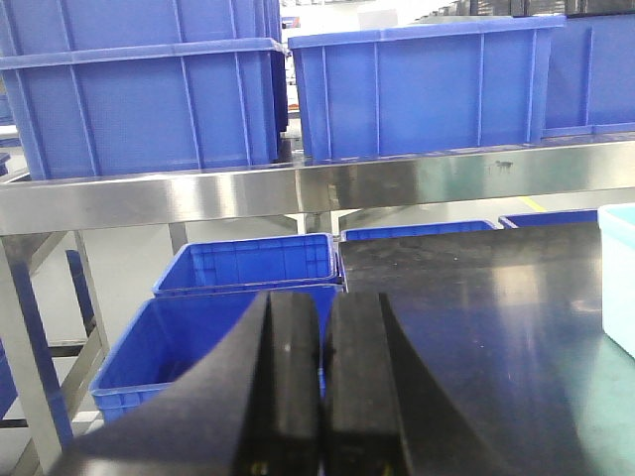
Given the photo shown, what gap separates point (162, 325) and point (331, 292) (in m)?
0.377

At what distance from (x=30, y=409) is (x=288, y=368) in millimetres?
757

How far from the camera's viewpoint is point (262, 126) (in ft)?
2.092

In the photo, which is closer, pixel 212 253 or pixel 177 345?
pixel 177 345

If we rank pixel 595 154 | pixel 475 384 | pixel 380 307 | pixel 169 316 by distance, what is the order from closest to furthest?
1. pixel 380 307
2. pixel 475 384
3. pixel 595 154
4. pixel 169 316

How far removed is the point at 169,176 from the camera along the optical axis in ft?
2.027

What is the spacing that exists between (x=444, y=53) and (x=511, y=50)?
8.4 centimetres

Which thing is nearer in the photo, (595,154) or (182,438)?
(182,438)

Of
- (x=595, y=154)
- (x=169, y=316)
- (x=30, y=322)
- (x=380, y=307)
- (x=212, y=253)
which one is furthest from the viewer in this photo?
(x=212, y=253)

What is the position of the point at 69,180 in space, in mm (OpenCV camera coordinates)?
(-303, -44, 627)

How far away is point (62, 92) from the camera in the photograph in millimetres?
616

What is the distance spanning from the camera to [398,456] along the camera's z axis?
0.070 metres

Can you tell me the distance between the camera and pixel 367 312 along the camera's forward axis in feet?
0.349

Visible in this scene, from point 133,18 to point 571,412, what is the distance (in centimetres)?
59.2

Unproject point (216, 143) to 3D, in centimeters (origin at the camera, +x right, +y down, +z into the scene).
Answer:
(-12.0, -9.5, 64.4)

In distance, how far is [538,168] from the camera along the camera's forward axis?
615mm

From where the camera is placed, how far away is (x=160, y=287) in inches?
44.45

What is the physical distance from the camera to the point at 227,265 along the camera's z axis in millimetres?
1422

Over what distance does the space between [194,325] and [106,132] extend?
1.889 feet

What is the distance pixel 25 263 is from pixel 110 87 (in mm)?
266

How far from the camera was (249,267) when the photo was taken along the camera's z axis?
1.435 metres

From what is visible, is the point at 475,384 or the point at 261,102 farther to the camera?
the point at 261,102

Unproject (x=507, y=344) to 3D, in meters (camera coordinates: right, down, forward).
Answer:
(0.159, 0.103, 0.396)
